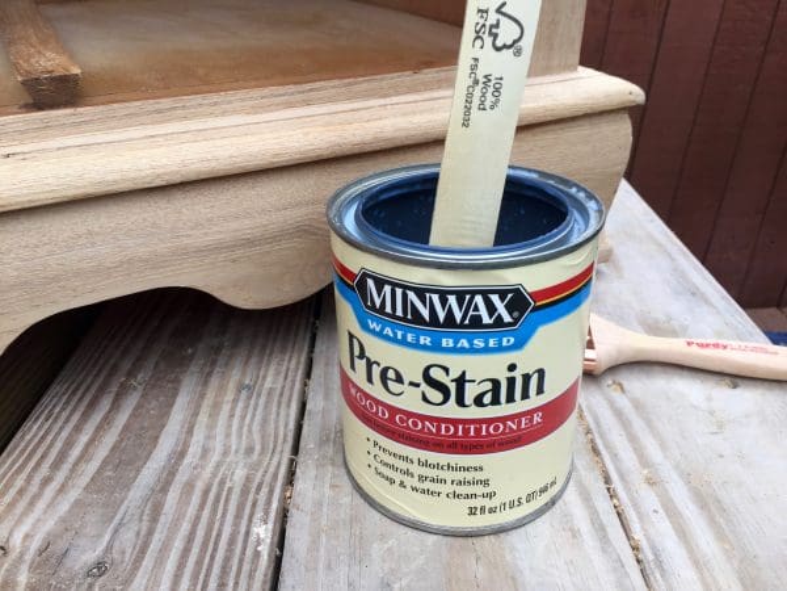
Find the bigger object: the minwax logo or the metal can rim located at (468,259). The metal can rim
Is the paint can located at (462,348) more than 0.17 meters wide, edge to edge? No
